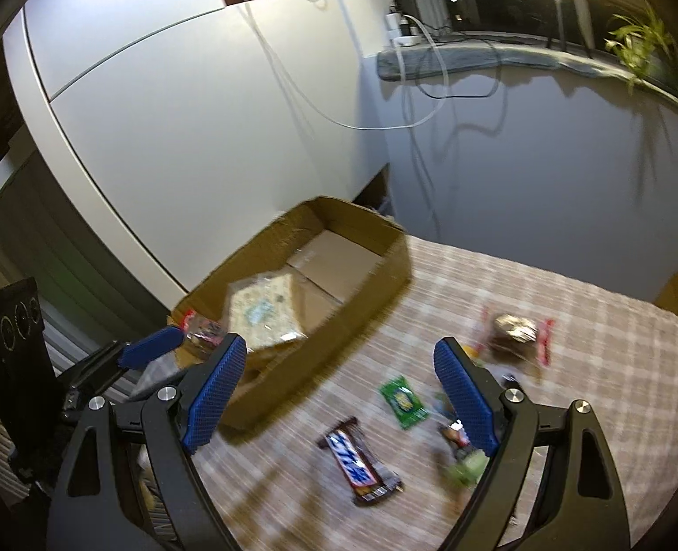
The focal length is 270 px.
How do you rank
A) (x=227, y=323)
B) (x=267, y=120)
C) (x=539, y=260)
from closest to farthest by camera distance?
1. (x=227, y=323)
2. (x=267, y=120)
3. (x=539, y=260)

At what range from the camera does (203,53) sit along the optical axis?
269 millimetres

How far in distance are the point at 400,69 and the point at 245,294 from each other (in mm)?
584

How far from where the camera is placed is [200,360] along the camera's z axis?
0.278 metres

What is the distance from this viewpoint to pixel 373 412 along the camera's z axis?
218 mm

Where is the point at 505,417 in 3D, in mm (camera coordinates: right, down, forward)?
(50, 43, 62)

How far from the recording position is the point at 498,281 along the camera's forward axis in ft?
0.847

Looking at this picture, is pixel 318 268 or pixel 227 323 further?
pixel 318 268

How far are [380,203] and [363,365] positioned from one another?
0.677m

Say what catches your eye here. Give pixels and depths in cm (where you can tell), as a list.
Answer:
- shallow cardboard box [372, 291]: 24.9 cm
- green packet [403, 402]: 21.2 cm
- clear-wrapped cracker pack [265, 313]
- red-ended wrapped snack [515, 333]: 18.4 cm

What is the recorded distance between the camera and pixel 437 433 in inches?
7.38

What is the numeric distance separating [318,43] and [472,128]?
0.398 m

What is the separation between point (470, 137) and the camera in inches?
21.07

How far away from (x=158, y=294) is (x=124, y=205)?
0.141 metres

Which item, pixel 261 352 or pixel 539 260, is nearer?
pixel 261 352

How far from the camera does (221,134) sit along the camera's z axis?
355mm

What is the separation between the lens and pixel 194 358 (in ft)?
0.894

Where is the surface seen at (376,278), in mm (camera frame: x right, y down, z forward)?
(33, 3, 242)
